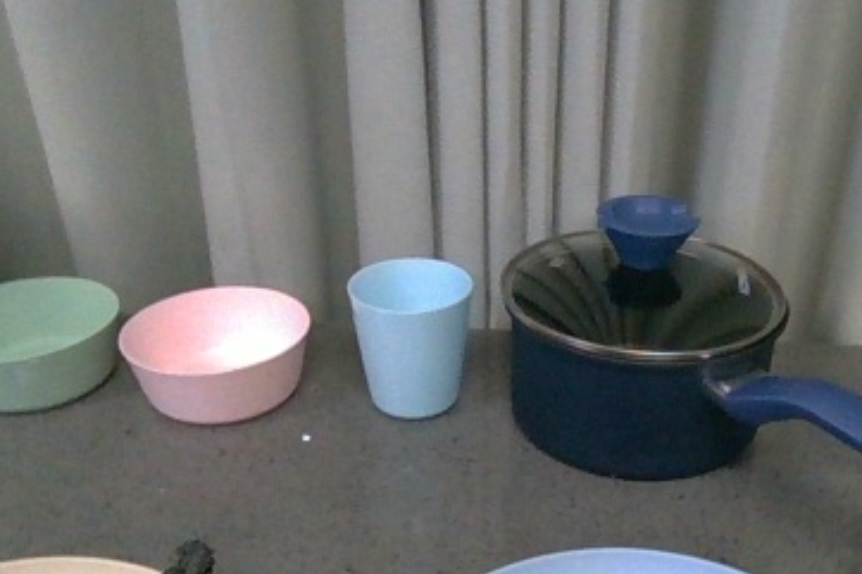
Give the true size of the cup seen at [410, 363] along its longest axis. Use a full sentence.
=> Measured along its longest side, the cup seen at [410, 363] is about 109 mm.
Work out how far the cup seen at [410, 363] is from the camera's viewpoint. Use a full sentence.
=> The estimated depth of the cup seen at [410, 363] from the camera is 582 mm.
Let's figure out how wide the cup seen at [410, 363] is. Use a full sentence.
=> The real-world width of the cup seen at [410, 363] is close to 66 mm.
